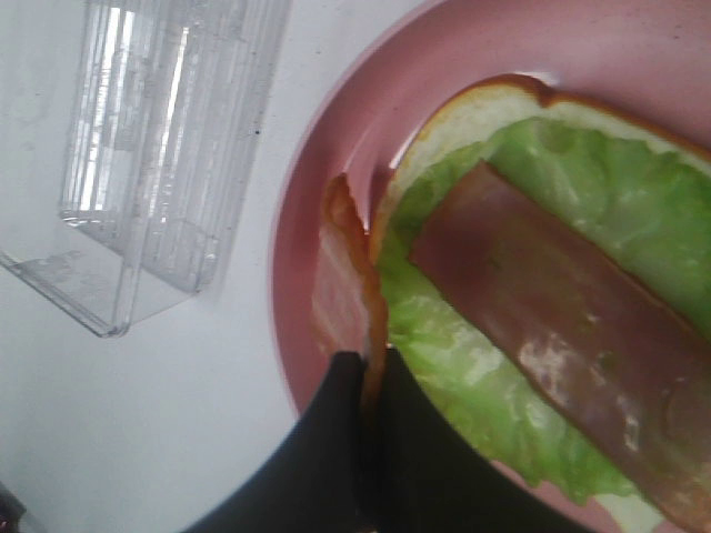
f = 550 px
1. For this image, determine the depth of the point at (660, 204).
Roughly 148 mm.
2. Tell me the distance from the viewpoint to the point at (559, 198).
Roughly 161 mm.
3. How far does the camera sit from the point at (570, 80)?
Roughly 176 mm.
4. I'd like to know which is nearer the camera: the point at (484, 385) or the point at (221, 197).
The point at (484, 385).
